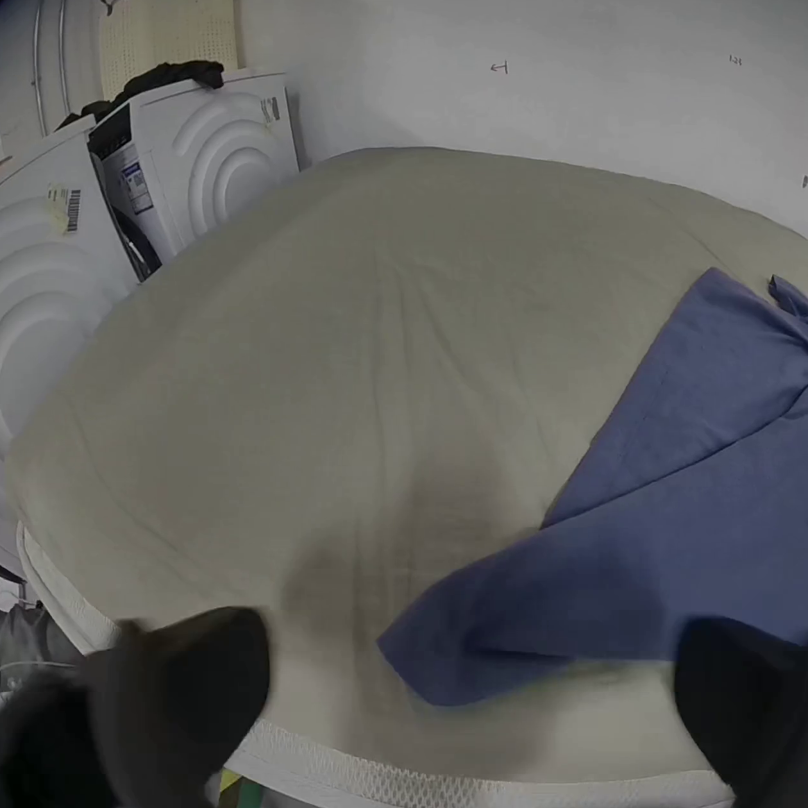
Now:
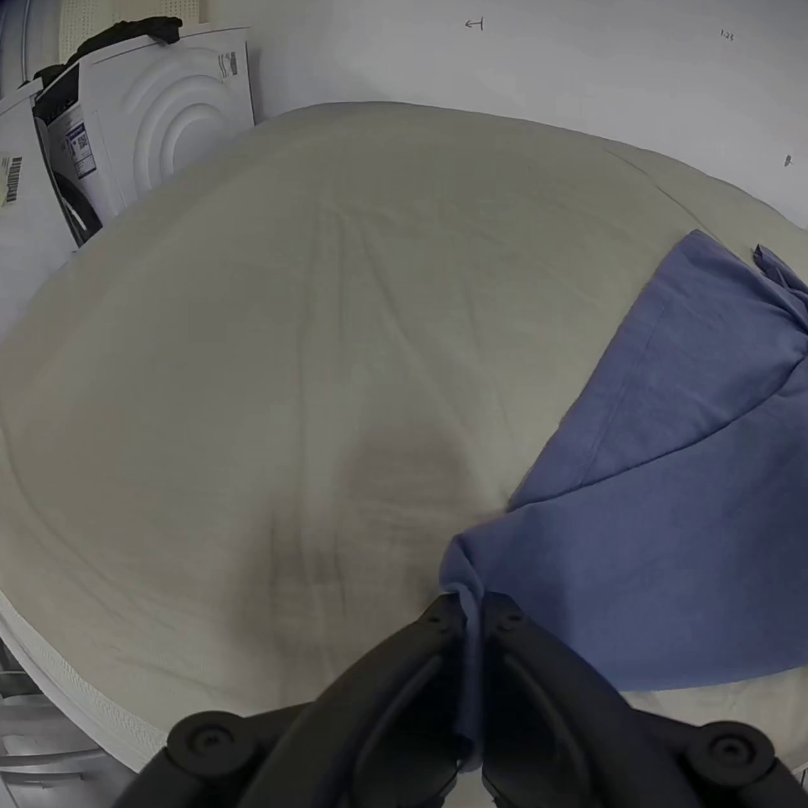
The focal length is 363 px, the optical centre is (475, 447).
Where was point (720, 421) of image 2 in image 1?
[726, 441]
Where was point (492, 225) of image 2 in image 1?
[530, 276]
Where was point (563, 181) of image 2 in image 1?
[591, 228]
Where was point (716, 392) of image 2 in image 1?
[725, 417]
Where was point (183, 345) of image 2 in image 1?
[269, 377]
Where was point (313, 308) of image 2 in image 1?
[384, 351]
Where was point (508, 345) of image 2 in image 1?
[547, 384]
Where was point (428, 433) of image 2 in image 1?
[484, 454]
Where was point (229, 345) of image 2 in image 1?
[313, 380]
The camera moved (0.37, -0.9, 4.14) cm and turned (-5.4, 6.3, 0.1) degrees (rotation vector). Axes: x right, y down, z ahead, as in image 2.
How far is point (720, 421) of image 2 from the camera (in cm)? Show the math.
Same point in image 1: (726, 441)
Lens distortion: too large to triangulate
Depth by eye ≈ 17.9 cm
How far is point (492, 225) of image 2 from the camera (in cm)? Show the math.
Same point in image 1: (530, 276)
Lens distortion: too large to triangulate
Depth by eye ≈ 25.8 cm
